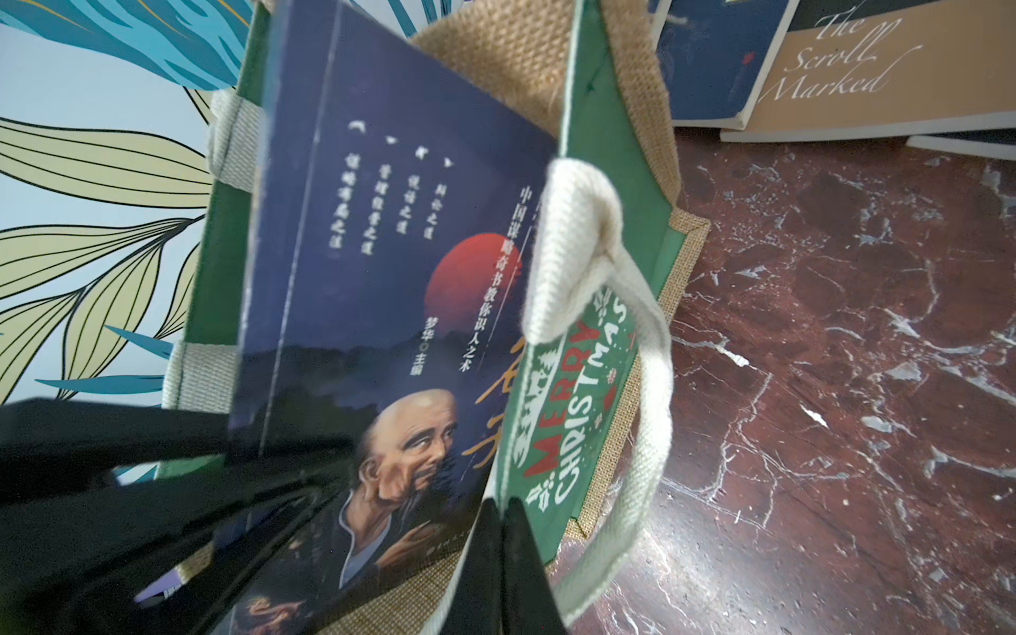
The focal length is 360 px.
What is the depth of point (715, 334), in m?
0.258
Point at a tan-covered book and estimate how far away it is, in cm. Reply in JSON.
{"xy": [880, 67], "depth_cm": 20.7}
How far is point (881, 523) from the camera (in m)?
0.206
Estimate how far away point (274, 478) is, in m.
0.103
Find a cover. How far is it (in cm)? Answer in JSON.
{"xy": [404, 175], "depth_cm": 9.6}
